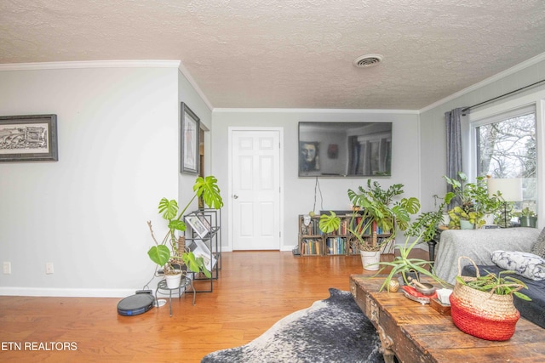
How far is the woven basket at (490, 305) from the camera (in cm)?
94.3
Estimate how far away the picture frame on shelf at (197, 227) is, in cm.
256.8
